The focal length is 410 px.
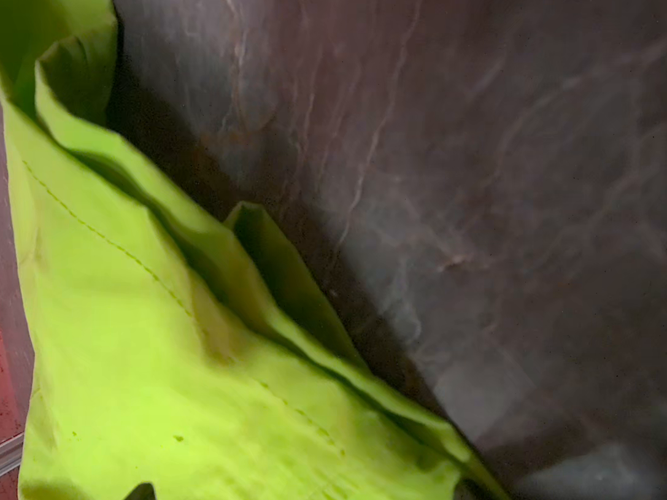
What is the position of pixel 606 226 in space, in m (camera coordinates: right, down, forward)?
(0.041, -0.003, 0.067)

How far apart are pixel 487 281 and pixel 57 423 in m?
0.209

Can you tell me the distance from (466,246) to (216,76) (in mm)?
78

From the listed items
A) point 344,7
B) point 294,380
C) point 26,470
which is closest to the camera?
point 344,7

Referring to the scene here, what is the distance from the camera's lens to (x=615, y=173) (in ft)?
0.213

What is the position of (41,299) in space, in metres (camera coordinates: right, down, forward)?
(-0.114, 0.018, 0.151)

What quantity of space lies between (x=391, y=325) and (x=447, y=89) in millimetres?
48

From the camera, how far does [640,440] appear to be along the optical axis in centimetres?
7.2

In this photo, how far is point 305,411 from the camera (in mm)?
106

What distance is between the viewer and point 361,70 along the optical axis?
0.085 m

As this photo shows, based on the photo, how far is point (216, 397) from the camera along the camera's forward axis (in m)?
0.120

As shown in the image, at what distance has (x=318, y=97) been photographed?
93 millimetres

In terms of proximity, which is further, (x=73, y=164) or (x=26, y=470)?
(x=26, y=470)

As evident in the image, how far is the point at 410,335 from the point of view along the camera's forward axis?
3.75 inches

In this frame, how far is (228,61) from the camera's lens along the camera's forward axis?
0.107 m

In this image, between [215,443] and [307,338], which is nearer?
[307,338]

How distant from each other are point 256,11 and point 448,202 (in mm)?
61

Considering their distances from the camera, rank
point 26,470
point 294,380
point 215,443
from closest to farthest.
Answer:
1. point 294,380
2. point 215,443
3. point 26,470

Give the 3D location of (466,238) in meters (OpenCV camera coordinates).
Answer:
(0.025, -0.002, 0.081)

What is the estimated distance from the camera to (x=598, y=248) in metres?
0.069

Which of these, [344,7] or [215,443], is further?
[215,443]

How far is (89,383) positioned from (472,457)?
0.144 metres

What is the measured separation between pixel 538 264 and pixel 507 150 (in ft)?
0.062
